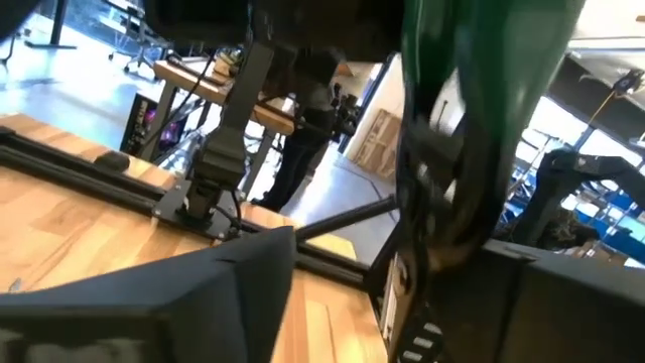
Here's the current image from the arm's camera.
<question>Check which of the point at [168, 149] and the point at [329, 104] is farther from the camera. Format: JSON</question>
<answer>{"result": "point at [168, 149]"}</answer>
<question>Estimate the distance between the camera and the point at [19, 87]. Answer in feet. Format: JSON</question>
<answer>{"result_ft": 8.1}</answer>
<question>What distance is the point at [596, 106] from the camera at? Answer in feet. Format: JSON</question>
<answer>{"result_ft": 15.3}</answer>
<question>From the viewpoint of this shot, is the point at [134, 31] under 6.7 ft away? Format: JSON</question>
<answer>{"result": false}</answer>
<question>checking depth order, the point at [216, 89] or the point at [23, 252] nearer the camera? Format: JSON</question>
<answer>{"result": "point at [23, 252]"}</answer>
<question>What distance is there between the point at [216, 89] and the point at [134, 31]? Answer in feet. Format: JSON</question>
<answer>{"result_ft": 10.4}</answer>
